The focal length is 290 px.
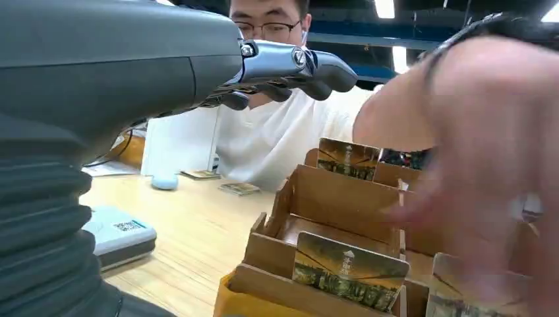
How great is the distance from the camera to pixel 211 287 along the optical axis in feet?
0.840
